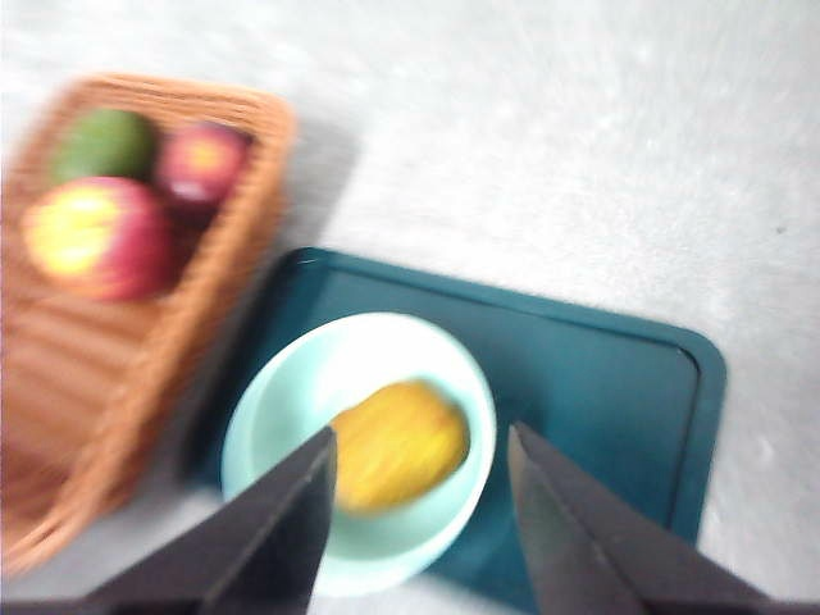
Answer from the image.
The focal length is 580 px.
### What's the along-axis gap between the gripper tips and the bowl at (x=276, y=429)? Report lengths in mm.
141 mm.

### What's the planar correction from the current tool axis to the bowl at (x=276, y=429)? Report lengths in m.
0.072 m left, 0.089 m down.

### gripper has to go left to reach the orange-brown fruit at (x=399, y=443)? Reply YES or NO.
YES.

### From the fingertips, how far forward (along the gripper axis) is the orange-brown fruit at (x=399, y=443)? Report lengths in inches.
4.8 in.

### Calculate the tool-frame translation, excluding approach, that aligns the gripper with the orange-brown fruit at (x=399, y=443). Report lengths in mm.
10 mm left, 84 mm down.

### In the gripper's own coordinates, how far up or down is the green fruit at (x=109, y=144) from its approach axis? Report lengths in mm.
35 mm up.

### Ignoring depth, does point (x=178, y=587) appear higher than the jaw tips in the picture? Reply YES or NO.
NO.

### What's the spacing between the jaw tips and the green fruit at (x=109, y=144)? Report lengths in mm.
336 mm.

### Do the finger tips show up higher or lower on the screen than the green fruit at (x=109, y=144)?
Lower.

